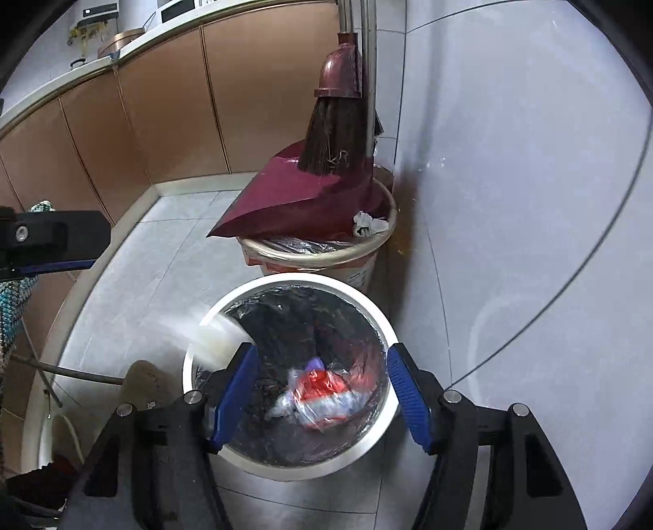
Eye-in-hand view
<question>How far off is point (434, 300) from whoever took this picture? Roughly is fine. Don't use digits.</question>
<answer>twenty-eight centimetres</answer>
<question>Where along the depth axis is point (302, 218), counting from the camera? Roughly is fine. Don't use digits.</question>
<answer>thirty-one centimetres</answer>
<question>If I'm looking through this camera, how far away is point (384, 344)? Roughly is fine. Don't use digits.</question>
<answer>twenty-seven centimetres</answer>
